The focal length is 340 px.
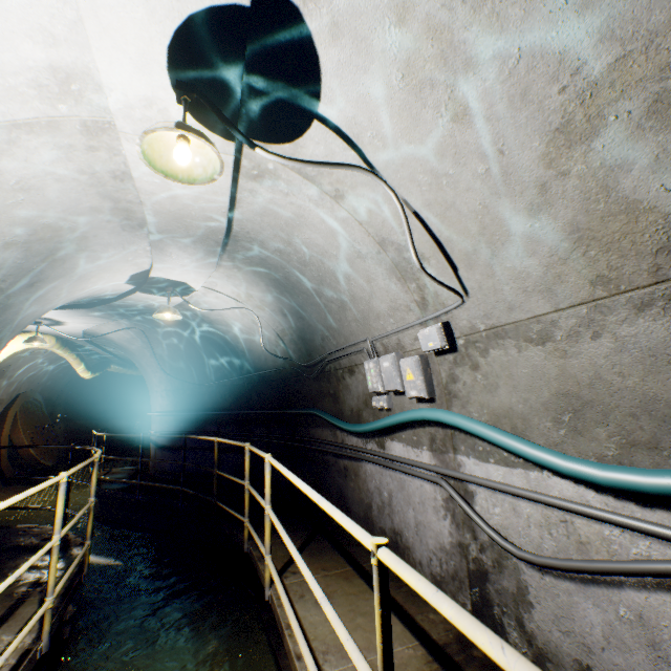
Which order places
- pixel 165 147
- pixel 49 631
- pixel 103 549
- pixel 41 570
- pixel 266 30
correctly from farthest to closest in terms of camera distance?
pixel 103 549 > pixel 41 570 > pixel 49 631 > pixel 165 147 > pixel 266 30

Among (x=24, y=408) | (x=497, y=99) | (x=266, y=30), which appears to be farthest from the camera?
(x=24, y=408)

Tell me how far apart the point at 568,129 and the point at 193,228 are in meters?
3.49

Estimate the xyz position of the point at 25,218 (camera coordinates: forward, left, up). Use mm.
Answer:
(3004, 2774, 1047)

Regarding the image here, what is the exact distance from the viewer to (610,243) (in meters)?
1.64

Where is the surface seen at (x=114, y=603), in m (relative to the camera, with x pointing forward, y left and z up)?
(4.89, 3.21, -3.90)

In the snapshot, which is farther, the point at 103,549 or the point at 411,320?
the point at 103,549

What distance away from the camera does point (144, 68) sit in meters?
1.99

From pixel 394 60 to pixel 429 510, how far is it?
11.5 feet

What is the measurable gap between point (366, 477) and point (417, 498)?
112 cm

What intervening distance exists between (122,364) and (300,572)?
14.5 m

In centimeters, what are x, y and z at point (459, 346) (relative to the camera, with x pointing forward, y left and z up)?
(274, -101, -9)

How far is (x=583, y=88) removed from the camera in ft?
4.78

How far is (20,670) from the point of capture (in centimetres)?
236

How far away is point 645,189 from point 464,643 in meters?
3.08

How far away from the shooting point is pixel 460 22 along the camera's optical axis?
1.56 metres

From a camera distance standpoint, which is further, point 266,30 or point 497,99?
point 266,30

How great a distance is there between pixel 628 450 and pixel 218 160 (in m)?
2.79

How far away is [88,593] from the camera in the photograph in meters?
5.16

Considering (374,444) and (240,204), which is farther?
(374,444)

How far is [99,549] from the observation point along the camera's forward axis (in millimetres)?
6781

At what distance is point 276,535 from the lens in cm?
461

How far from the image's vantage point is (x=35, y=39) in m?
1.85
